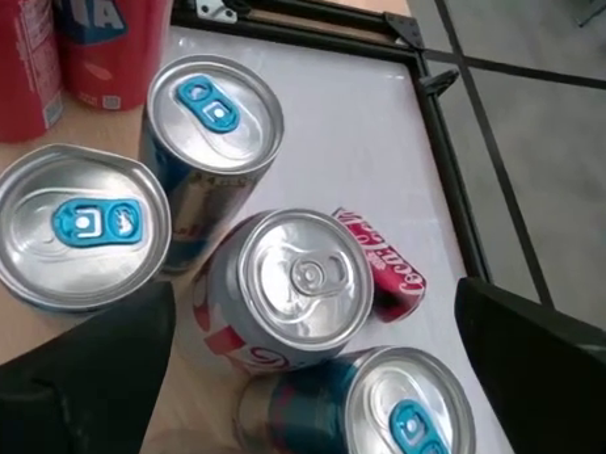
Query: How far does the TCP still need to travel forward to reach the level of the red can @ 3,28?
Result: 103 millimeters
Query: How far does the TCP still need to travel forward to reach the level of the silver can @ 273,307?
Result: 35 millimeters
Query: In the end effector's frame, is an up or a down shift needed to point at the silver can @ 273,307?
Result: down
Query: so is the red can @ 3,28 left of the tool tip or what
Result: yes
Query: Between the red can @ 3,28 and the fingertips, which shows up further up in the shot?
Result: the red can @ 3,28
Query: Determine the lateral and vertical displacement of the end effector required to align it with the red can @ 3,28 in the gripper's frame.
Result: 127 millimeters left; 75 millimeters up
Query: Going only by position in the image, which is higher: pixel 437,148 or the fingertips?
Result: pixel 437,148
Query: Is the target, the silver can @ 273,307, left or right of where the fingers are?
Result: left
